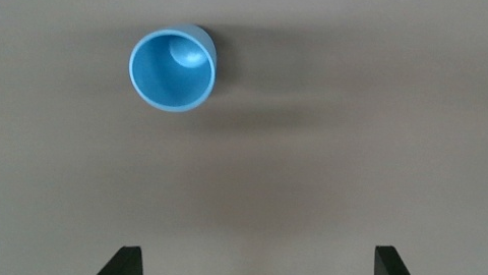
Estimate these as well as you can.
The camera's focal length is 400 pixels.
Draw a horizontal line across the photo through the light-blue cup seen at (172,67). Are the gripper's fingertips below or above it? Below.
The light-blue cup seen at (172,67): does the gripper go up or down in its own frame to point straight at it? Up.
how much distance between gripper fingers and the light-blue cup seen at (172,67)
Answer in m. Approximately 0.341 m.
